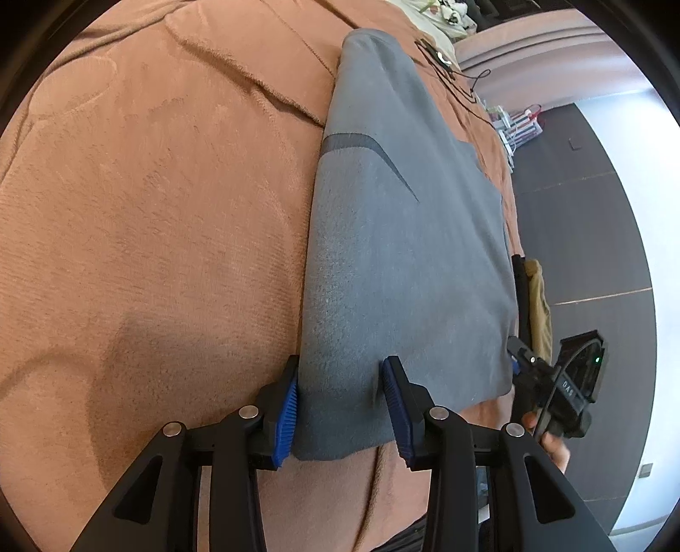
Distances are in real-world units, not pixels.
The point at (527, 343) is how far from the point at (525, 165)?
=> Around 148.9 centimetres.
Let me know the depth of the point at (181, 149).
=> It's 8.6 centimetres away.
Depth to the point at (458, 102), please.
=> About 40.2 centimetres.
